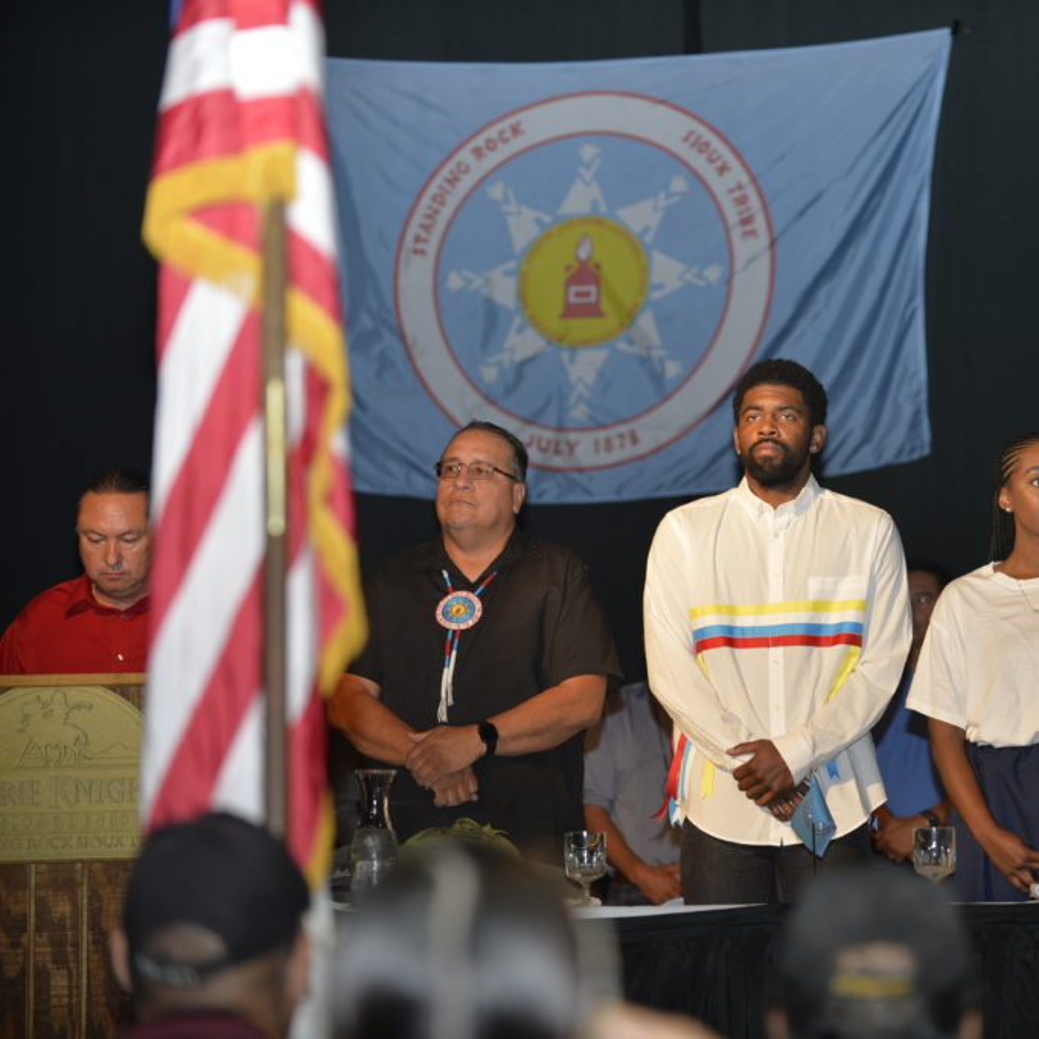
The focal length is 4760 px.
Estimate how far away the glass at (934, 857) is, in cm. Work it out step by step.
Opposite edges: (935, 826), (935, 881)
Real size ~ 11.3 cm
Size in pixels = 881 - 826 = 55 px
Distance = focal length * real size / size in pixels = 4760 * 11.3 / 55 = 978.0 cm
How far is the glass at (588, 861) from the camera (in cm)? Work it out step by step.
Opposite edges: (587, 829), (591, 902)
Real size ~ 14.9 cm
Size in pixels = sqrt((591 - 587)**2 + (902 - 829)**2) = 73 px
Distance = focal length * real size / size in pixels = 4760 * 14.9 / 73 = 971.6 cm
